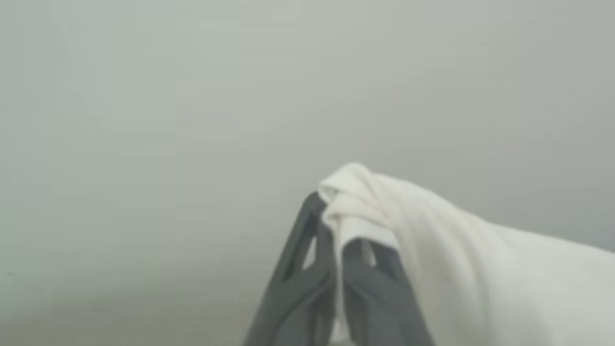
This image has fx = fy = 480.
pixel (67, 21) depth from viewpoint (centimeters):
48.5
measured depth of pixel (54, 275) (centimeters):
57.0
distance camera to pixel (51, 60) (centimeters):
49.4
